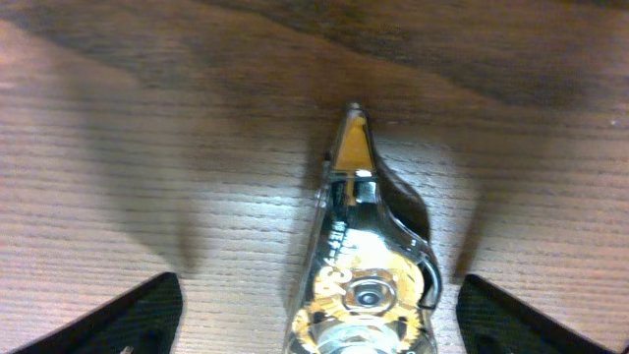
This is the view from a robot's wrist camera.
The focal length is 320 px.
quick q: pixel 11,217 farther from cam than pixel 202,28? -> yep
quick q: pixel 180,46 farther from cam than pixel 242,233? -> nope
How far is pixel 605,194 from where the picture was taken? (in inches) Just the number. -> 3.1
Distance of pixel 309,309 from the lens? (in inches) Just the number. -> 3.4
So how far away from us is pixel 370,204 in this picture? (in inches) Just the number. -> 2.7
